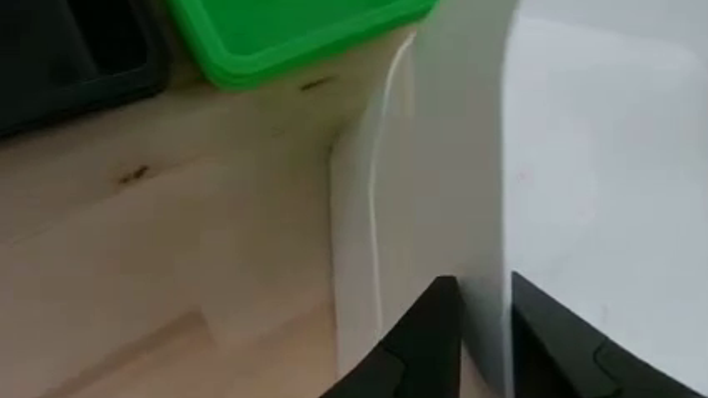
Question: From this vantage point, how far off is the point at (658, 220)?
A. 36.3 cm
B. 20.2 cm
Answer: B

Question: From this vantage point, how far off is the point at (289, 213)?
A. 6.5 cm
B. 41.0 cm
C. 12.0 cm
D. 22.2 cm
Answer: D

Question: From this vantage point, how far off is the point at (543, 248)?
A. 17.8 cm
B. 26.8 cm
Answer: A

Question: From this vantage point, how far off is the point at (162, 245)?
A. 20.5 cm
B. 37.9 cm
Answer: A

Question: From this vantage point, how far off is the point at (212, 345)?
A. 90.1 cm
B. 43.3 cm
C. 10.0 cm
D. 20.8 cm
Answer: D

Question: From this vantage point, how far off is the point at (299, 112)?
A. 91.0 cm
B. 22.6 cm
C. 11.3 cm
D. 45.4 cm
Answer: B

